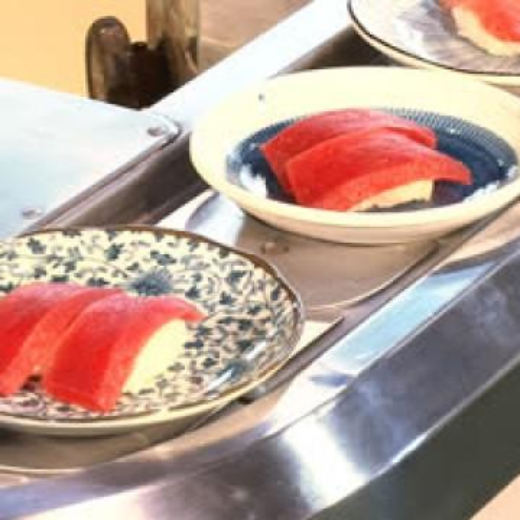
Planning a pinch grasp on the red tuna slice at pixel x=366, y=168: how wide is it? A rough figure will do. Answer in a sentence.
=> The estimated width of the red tuna slice at pixel x=366, y=168 is 1 in.
